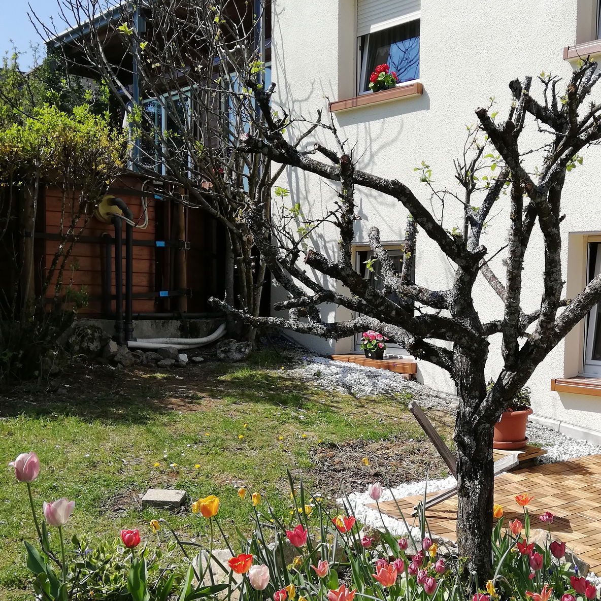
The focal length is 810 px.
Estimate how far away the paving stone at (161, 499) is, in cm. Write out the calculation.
Endpoints: (141, 497), (186, 500)
Real size ≈ 25.4 cm
Apparent size = sqrt((186 - 141)^2 + (500 - 497)^2) = 45 px
Depth = focal length * real size / apparent size = 810 * 25.4 / 45 = 457.2 cm
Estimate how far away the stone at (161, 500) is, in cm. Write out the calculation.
Endpoints: (141, 497), (186, 500)
Real size ≈ 25.4 cm
Apparent size = sqrt((186 - 141)^2 + (500 - 497)^2) = 45 px
Depth = focal length * real size / apparent size = 810 * 25.4 / 45 = 457.2 cm
